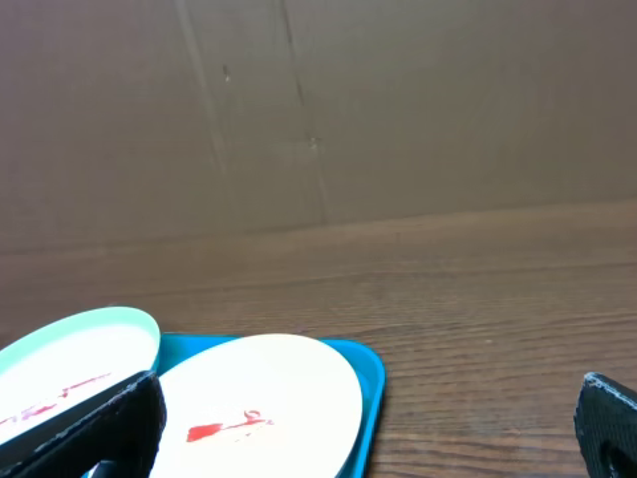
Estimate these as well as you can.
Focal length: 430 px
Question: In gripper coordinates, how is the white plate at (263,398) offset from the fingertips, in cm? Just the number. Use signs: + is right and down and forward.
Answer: [-8.3, 18.3, 18.0]

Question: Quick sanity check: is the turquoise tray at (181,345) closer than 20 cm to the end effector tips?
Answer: no

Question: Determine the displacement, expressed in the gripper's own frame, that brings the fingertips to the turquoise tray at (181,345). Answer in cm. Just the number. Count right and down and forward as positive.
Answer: [-17.9, 19.2, 25.6]

